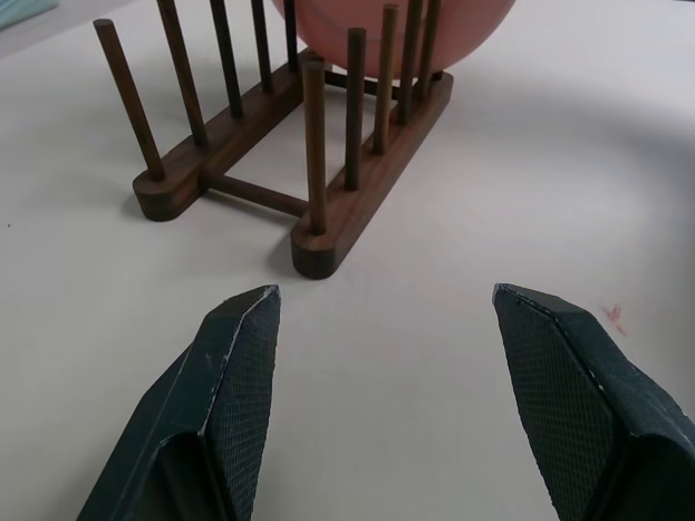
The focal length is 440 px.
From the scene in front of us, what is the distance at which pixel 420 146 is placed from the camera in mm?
300

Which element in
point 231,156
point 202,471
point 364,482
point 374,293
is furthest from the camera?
point 231,156

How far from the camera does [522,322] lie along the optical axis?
8.9 centimetres

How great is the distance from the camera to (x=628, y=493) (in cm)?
6.1

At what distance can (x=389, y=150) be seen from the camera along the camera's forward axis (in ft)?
0.860

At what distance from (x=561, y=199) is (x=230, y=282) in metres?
0.196

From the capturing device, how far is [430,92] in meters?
0.310

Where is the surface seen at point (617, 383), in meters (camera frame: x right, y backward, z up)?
(0.040, -0.064, -0.018)

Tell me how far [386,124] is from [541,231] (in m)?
0.104

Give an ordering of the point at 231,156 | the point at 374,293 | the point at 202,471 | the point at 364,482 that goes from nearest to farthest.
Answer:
the point at 202,471 < the point at 364,482 < the point at 374,293 < the point at 231,156

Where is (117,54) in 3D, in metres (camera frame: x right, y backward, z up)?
(-0.098, -0.187, 0.089)

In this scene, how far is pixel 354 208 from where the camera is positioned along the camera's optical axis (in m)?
0.227

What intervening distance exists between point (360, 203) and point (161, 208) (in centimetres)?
10.6

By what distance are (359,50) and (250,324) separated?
14.2 cm

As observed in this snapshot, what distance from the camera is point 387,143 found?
25.3cm

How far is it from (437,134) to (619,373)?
26.9 centimetres

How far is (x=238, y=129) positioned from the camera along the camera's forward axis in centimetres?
27.4

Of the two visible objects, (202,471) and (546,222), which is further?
(546,222)

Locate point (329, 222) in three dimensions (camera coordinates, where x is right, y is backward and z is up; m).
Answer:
(-0.009, -0.216, 0.018)

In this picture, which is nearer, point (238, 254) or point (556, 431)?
point (556, 431)

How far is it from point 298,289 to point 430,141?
0.516 ft

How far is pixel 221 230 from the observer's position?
9.31 inches

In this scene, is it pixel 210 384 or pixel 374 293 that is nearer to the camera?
pixel 210 384
